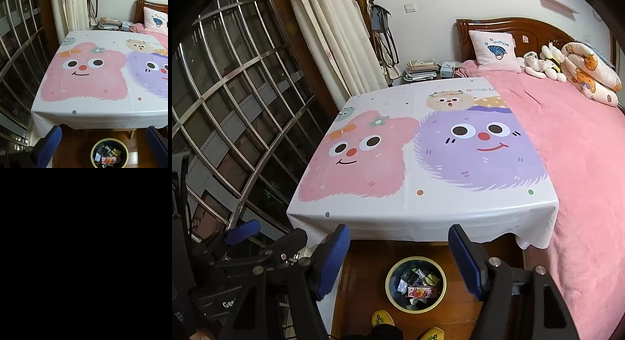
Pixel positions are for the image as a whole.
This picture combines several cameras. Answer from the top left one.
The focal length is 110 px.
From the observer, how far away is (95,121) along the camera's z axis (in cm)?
32.6

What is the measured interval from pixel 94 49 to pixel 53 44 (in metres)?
0.553

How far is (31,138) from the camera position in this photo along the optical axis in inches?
23.07

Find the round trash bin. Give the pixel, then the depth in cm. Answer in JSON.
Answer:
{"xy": [93, 160], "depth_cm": 54.3}

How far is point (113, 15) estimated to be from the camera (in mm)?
1308

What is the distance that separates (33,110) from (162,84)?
49.6 cm

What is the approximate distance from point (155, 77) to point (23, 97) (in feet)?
2.407

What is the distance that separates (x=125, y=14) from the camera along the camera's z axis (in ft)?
4.142

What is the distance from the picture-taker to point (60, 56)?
52.4 centimetres

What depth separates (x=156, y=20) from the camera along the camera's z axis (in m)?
0.957

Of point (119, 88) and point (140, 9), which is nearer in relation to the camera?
point (119, 88)

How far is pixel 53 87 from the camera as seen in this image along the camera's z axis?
0.389 metres

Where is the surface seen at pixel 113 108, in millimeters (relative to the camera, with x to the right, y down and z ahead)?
(87, 74, 302)

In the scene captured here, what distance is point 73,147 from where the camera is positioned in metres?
0.806

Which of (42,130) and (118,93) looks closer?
(118,93)

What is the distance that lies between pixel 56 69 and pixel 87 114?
9.93 inches

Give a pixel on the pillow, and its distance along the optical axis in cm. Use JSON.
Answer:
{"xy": [155, 21], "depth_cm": 96.5}

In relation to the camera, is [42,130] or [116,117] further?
[42,130]

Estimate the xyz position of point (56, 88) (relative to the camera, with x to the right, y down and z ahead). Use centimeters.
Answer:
(-10.2, 1.6, 38.3)
